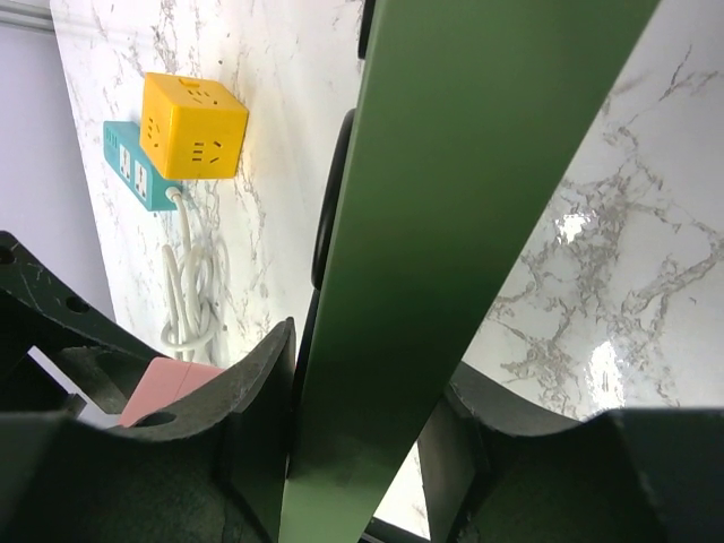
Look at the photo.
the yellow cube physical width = 7.7 centimetres
